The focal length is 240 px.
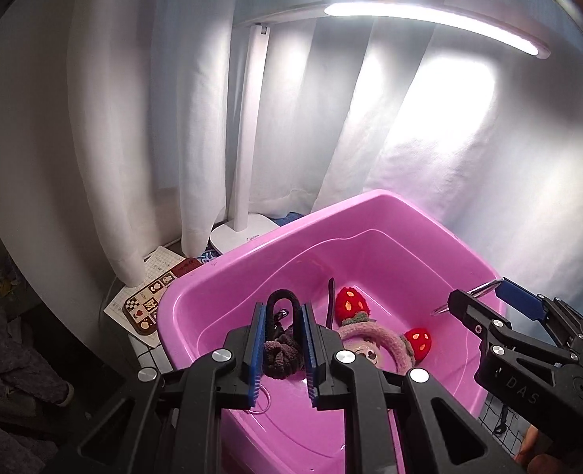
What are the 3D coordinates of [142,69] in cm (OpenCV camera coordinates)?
(-19.4, -22.7, 22.1)

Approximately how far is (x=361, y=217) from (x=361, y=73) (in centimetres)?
21.5

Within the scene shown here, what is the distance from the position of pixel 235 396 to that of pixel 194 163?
30.5 centimetres

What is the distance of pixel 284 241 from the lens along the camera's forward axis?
0.766 feet

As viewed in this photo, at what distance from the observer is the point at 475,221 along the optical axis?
0.30 m

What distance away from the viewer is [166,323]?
5.56 inches

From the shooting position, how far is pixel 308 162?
18.66 inches

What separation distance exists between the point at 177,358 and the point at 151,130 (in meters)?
0.32

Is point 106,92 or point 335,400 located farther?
point 106,92

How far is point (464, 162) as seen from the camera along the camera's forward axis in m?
0.24

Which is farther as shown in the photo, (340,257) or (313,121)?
(313,121)

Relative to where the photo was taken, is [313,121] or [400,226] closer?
[400,226]

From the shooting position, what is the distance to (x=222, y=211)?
44.5cm

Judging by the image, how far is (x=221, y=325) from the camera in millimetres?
224

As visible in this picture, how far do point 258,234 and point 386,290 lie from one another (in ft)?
0.87

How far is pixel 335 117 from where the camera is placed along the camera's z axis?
0.41 meters

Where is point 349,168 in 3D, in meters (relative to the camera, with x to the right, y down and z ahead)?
(0.098, -0.116, 0.394)

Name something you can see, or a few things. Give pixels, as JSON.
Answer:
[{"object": "fuzzy brown hair tie", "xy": [281, 352]}]
